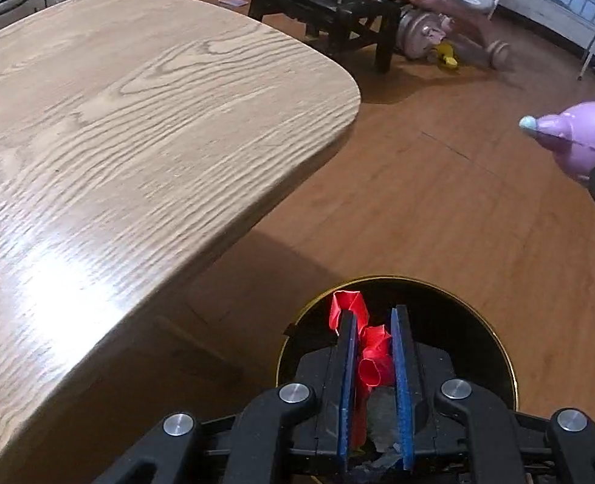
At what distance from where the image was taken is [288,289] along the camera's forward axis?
2.156ft

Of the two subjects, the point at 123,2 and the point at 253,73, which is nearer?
the point at 253,73

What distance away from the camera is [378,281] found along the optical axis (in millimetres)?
378

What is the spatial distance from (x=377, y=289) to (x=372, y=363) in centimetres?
29.6

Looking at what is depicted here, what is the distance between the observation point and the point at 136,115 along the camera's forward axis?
0.219 metres

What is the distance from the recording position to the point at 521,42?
1.902m

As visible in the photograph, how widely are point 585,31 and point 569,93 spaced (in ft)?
4.242

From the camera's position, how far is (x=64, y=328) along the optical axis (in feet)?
0.433

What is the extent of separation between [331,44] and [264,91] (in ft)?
2.729

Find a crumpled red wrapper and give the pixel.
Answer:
[368,343]

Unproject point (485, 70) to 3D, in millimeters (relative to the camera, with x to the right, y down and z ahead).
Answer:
(823, -783, 1407)

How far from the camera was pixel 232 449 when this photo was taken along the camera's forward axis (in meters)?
0.062

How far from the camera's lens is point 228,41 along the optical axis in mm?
298

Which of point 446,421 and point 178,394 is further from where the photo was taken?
point 178,394

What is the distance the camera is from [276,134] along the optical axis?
0.217m

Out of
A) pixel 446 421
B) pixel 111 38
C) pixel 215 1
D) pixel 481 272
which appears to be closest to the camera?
pixel 446 421

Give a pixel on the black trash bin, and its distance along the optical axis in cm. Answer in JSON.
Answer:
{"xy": [482, 343], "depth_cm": 35.5}

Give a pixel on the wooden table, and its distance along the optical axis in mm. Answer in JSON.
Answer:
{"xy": [63, 149], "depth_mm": 195}

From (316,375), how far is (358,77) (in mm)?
1234

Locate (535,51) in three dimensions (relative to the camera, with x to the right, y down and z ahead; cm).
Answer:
(149.7, -125.9, 183.7)
